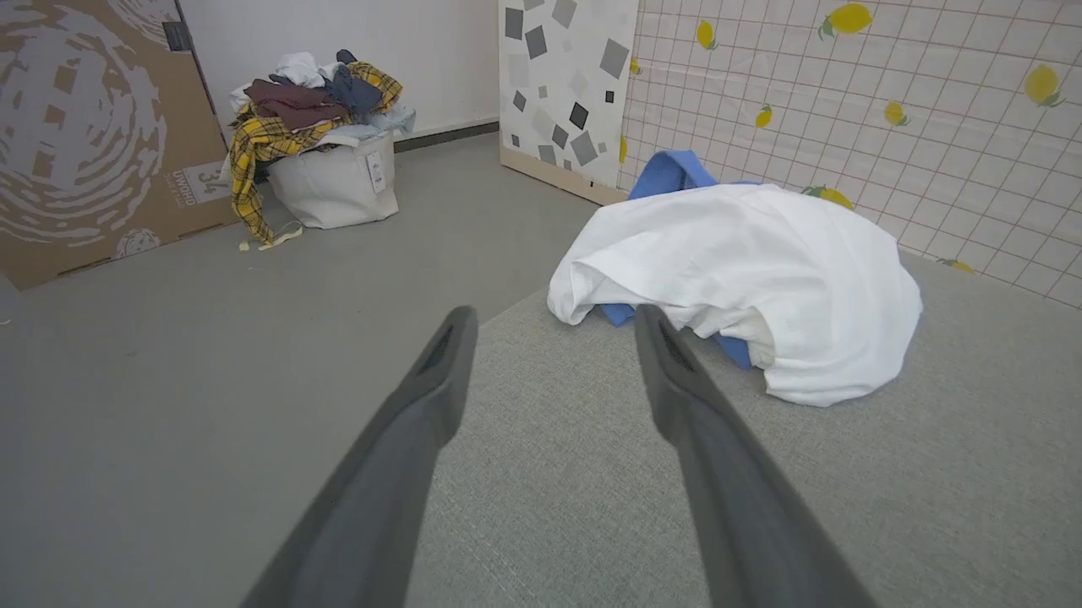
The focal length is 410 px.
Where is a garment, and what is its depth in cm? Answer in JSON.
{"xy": [753, 262], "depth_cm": 26.5}
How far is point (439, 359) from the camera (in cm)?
9.4
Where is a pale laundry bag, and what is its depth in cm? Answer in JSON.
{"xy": [333, 181], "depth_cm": 111.2}
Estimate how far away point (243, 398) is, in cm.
72.0
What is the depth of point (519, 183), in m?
1.523
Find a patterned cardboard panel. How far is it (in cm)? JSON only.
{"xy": [84, 134], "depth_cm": 89.2}
